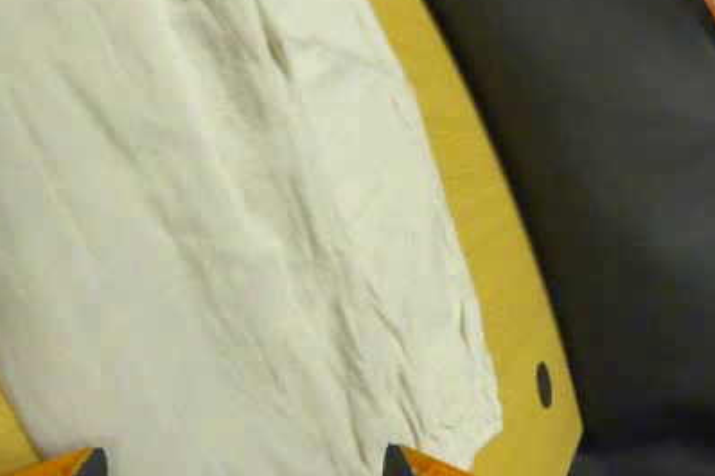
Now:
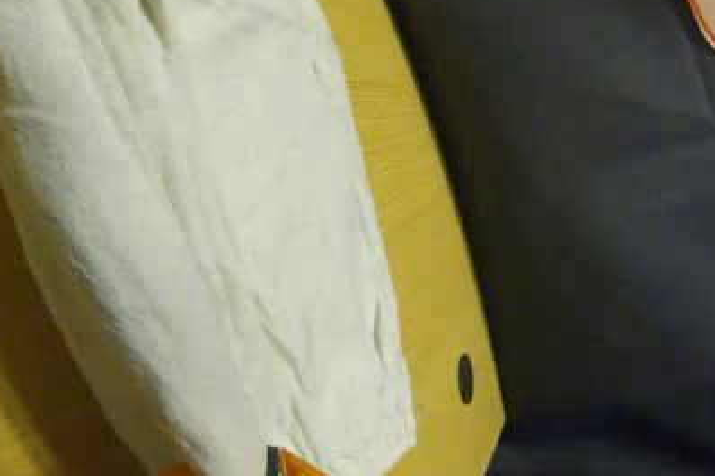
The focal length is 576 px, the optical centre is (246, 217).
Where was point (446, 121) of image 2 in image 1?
[510, 149]
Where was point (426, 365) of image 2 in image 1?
[508, 365]
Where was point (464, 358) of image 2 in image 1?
[541, 365]
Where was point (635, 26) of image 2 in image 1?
[670, 45]
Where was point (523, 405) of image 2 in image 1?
[598, 413]
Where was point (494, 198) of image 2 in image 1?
[560, 217]
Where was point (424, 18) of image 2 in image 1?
[482, 56]
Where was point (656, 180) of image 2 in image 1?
[704, 187]
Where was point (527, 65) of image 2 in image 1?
[578, 91]
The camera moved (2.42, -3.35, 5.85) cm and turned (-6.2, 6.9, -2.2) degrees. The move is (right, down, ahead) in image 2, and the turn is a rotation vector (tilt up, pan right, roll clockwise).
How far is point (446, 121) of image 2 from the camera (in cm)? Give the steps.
Match in image 1: (510, 149)
Lens distortion: too large to triangulate
Depth by eye ≈ 66.1 cm
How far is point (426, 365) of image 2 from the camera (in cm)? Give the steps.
Match in image 1: (508, 365)
Lens distortion: too large to triangulate
Depth by eye ≈ 47.9 cm
